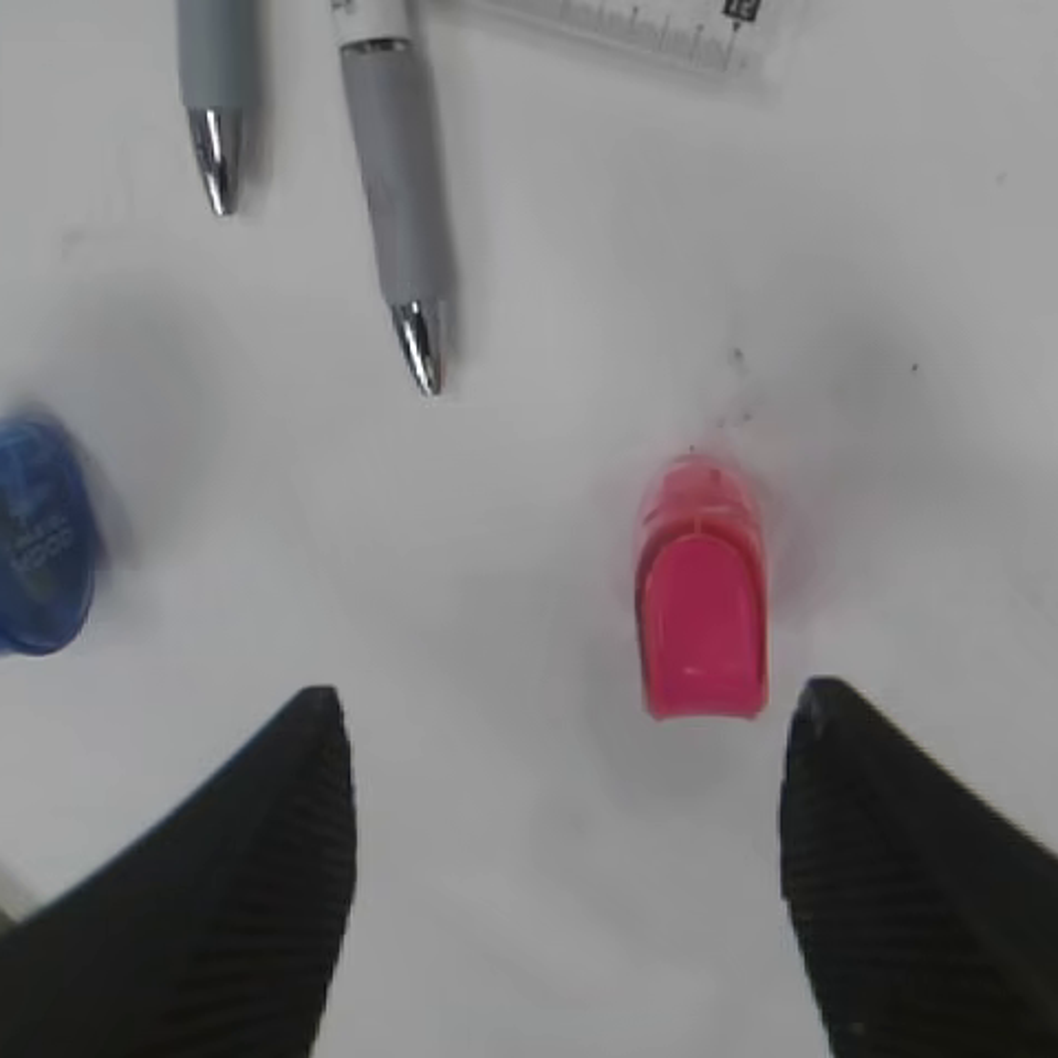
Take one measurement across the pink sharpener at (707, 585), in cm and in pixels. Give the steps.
Real size ≈ 1.9 cm
Edges: (635, 585), (768, 585)
Size in the image = 768 − 635 = 133 px
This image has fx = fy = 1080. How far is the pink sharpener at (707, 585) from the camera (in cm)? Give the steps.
Depth = focal length × real size ÷ size in the image = 1080 × 1.9 ÷ 133 = 15.4 cm
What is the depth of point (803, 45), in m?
0.170
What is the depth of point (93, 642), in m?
0.209
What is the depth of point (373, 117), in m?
0.170
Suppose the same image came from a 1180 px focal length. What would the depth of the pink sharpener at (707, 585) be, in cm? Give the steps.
Depth = focal length × real size ÷ size in the image = 1180 × 1.9 ÷ 133 = 16.9 cm
